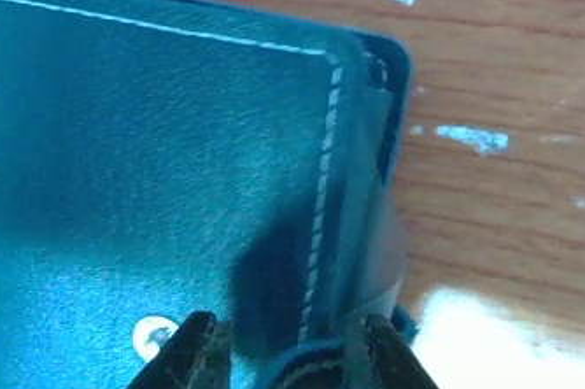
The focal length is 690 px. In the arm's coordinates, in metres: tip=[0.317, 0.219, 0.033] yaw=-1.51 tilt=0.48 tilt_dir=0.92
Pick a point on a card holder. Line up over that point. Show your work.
Card holder: at (169, 155)
Going straight down, the gripper lands at: (293, 340)
Offset right in the image: about -0.020 m
Offset up in the image: about 0.025 m
Image right, in the arm's axes = (cos(yaw), sin(yaw)) = (cos(-1.51), sin(-1.51)) = (0.061, -0.998)
Image up, in the arm's axes = (-sin(yaw), cos(yaw)) = (0.998, 0.061)
Move = offset right * image right + offset up * image up = -0.020 * (0.061, -0.998) + 0.025 * (0.998, 0.061) = (0.024, 0.021) m
New position = tip + move = (0.317, 0.219) + (0.024, 0.021) = (0.341, 0.240) m
Length of the move = sqrt(0.024^2 + 0.021^2) = 0.032 m
Already lined up (within 0.02 m)? 0.032 >= 0.02, so no
